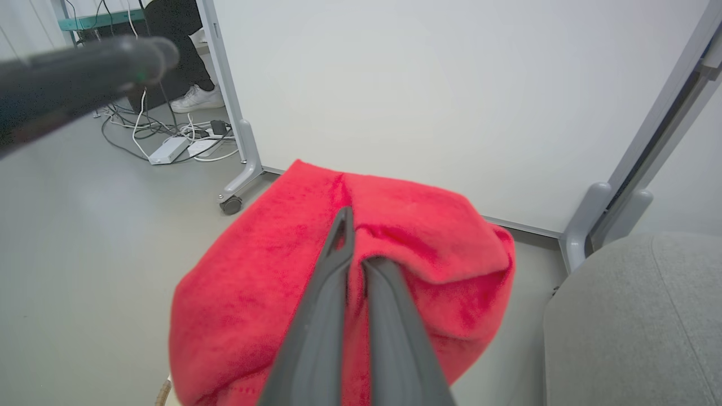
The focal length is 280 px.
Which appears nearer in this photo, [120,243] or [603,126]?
[603,126]

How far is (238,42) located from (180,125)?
3.044 ft

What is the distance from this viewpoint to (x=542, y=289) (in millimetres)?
654

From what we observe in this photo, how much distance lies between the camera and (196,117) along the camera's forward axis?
5.106ft

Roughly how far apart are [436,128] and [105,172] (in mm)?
1303

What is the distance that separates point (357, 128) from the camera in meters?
0.732

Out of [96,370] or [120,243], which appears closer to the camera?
[96,370]

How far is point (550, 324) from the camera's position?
43.5cm

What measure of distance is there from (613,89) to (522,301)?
0.470 metres

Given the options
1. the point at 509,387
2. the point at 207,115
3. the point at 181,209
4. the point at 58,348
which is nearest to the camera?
the point at 509,387

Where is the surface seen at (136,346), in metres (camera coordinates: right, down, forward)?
(-0.464, 0.305, 0.557)

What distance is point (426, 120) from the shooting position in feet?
2.126

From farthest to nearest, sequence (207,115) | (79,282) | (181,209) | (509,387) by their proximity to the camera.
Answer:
1. (207,115)
2. (181,209)
3. (79,282)
4. (509,387)

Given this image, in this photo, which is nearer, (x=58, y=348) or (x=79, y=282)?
(x=58, y=348)

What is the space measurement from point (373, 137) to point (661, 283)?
0.594m

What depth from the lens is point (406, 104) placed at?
64.1 centimetres

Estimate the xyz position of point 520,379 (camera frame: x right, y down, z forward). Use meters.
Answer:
(0.306, 0.336, 0.503)

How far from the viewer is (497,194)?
68.9cm

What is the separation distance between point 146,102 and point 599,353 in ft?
6.589

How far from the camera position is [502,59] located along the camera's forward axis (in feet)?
1.701

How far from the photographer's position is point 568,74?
1.612 feet

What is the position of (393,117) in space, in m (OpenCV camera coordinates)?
(0.086, -0.206, 0.674)

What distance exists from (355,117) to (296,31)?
0.238m
